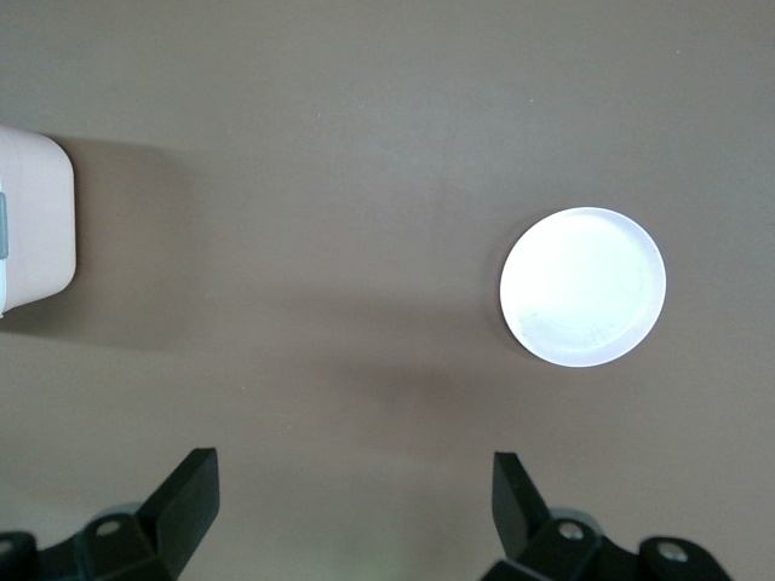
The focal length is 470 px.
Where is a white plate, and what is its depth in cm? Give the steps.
Position in the image: (583, 281)
Edges: (500, 286), (665, 286)
Apparent span = 665 - 500 = 165 px
True span ≈ 18.7 cm
Distance from the camera = focal length × true span / apparent span = 470 × 18.7 / 165 = 53.3 cm
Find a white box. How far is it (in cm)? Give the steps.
Position in the image: (36, 170)
Edges: (38, 134), (38, 299)
Apparent span = 299 - 134 = 165 px
True span ≈ 18.5 cm
Distance from the camera = focal length × true span / apparent span = 470 × 18.5 / 165 = 52.7 cm
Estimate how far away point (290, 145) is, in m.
0.546
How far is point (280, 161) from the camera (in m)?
0.550
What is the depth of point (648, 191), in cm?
52.5
